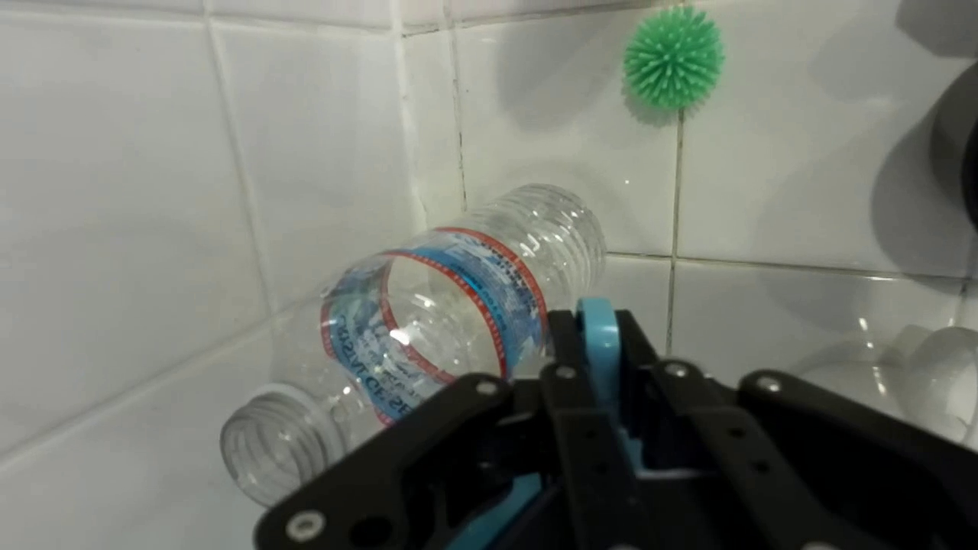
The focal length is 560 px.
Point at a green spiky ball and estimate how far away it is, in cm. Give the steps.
Position in the image: (672, 59)
Endpoints: (636, 34), (716, 82)
Size in pixels = sqrt((716 - 636)^2 + (82 - 34)^2) = 93 px
True size: about 3.6 cm
Depth = focal length * true size / size in pixels = 560 * 3.6 / 93 = 21.7 cm
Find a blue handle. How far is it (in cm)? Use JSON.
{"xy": [603, 343], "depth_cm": 15.1}
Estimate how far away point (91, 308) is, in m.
0.172
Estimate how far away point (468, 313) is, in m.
0.167
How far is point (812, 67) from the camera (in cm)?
22.1
